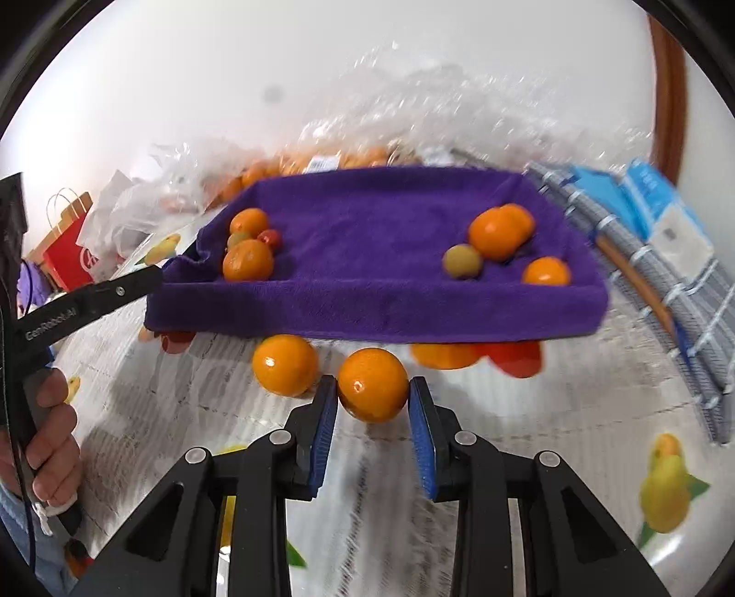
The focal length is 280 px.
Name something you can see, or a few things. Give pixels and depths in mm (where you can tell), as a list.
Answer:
- checked cloth [680,294]
- green fruit [462,261]: 182 mm
- orange [373,385]: 108 mm
- red bag [69,248]
- purple cloth-lined tray [381,303]: 150 mm

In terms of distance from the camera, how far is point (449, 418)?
90 mm

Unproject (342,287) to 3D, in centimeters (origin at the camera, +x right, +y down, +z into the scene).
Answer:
(-1.6, -1.3, 14.9)

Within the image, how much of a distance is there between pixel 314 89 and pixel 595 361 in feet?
1.680

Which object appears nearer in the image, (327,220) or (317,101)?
(327,220)

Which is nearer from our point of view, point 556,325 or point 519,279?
point 556,325

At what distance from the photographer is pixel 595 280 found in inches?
5.50

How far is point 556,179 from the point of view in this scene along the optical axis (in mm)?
214

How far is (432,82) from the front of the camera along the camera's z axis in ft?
1.047

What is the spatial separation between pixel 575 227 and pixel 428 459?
25.3cm

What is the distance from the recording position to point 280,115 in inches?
15.21

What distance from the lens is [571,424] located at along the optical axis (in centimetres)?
11.4

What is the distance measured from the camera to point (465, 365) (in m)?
0.151

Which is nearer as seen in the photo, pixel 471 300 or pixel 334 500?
pixel 334 500

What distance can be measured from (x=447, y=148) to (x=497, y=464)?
372 mm

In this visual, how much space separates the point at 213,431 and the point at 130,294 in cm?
9.8

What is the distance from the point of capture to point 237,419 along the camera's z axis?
13.9 centimetres

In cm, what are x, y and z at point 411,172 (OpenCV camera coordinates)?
(4.3, -15.5, 28.5)
